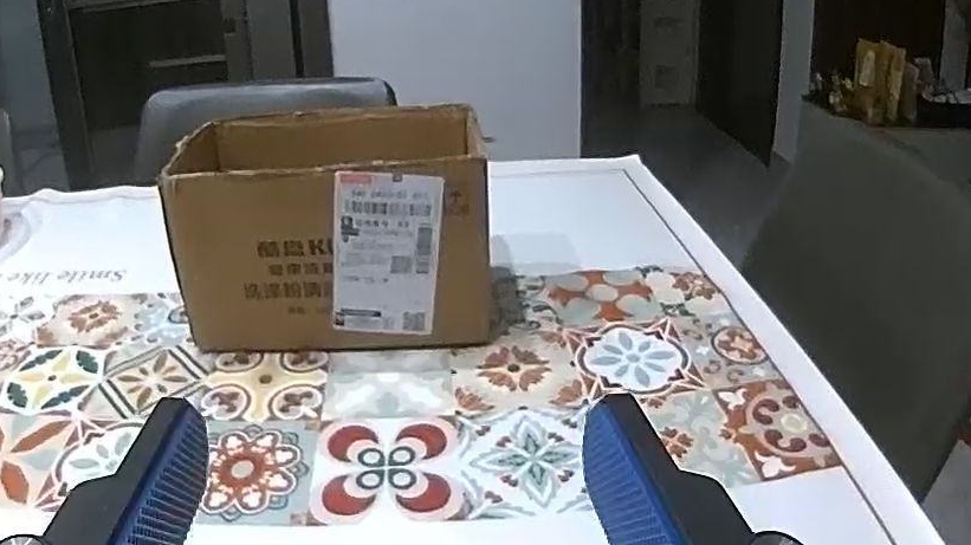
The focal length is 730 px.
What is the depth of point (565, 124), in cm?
173.7
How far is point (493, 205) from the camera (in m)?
0.797
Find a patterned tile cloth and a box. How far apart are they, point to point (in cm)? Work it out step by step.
Patterned tile cloth: at (4, 401), depth ≈ 50.2 cm
Box: at (319, 229), depth ≈ 50.8 cm
Offset across the image ≈ 28.8 cm
Depth offset = 50.8 - 50.2 = 0.6 cm
Total distance = sqrt(offset across the image^2 + depth offset^2) = sqrt(28.8^2 + 0.6^2) = 28.8 cm
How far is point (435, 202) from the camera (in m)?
0.498
